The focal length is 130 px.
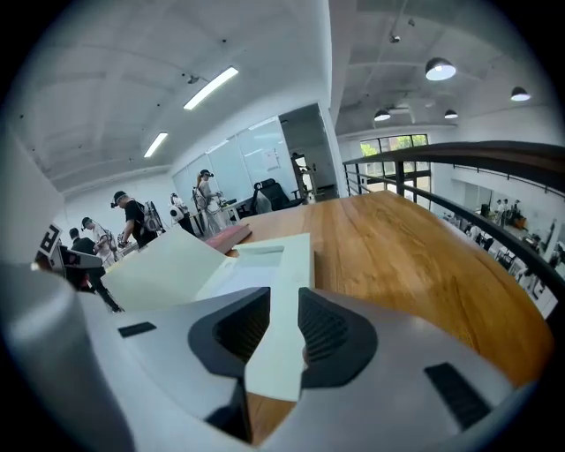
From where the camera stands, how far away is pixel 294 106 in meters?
2.24

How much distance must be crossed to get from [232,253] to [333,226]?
395 mm

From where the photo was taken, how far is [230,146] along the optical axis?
2946mm

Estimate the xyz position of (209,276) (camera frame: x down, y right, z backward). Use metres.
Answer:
(0.167, -0.223, -0.357)

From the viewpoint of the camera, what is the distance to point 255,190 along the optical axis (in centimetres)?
275.3

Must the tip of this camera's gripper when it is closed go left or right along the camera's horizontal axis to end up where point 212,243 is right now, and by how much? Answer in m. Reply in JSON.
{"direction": "left", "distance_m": 0.299}

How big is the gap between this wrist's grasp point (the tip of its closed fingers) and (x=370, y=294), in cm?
19.7

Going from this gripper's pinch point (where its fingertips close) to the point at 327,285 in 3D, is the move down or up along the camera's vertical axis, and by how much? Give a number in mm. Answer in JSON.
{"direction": "down", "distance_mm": 77}

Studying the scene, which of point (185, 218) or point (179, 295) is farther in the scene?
point (185, 218)

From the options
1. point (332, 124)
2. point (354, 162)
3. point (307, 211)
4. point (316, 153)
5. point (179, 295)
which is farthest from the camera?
point (316, 153)

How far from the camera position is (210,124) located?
9.268 feet

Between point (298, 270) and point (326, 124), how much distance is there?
2971 millimetres

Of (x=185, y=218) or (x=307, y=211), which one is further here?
(x=185, y=218)

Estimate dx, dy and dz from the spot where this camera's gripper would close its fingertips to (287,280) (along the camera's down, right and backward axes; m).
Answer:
(0.051, 0.015, -0.119)

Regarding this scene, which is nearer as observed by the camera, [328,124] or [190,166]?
[328,124]

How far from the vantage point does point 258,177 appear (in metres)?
3.07

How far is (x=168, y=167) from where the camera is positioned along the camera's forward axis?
11.869 feet

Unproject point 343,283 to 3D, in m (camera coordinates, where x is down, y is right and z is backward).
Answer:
(0.123, 0.121, -0.236)

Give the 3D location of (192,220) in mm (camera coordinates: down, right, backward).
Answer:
(-63, -3175, -4158)

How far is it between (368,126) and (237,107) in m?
4.59

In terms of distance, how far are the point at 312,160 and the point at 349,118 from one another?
2.20 m

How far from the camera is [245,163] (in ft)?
9.93

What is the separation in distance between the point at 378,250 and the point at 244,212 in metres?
2.90

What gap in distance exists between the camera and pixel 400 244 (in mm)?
265

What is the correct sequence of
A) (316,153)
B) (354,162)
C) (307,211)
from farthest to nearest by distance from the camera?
(316,153), (354,162), (307,211)

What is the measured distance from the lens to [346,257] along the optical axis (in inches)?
11.88

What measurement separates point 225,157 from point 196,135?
130.3 cm
